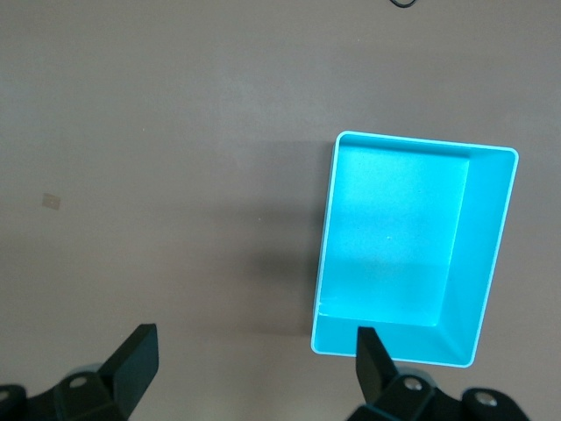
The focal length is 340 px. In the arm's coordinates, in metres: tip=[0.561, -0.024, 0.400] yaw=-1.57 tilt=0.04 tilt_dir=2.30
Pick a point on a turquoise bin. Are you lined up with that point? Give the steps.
Turquoise bin: pixel (394, 237)
Going straight down, the gripper lands at: (281, 213)
Gap right in the image ~ 0.188 m
Gap up in the image ~ -0.041 m
Image right, in the arm's axes = (cos(yaw), sin(yaw)) = (cos(-1.57), sin(-1.57)) = (0.001, -1.000)
Image up, in the arm's axes = (-sin(yaw), cos(yaw)) = (1.000, 0.001)
Move = gap right * image right + gap up * image up = 0.188 * (0.001, -1.000) + (-0.041) * (1.000, 0.001) = (-0.041, -0.188) m
New position = tip + move = (0.561, -0.024) + (-0.041, -0.188) = (0.520, -0.212) m
Length of the move = sqrt((-0.041)**2 + (-0.188)**2) = 0.192 m
Lined up (within 0.02 m)? 0.192 >= 0.02, so no
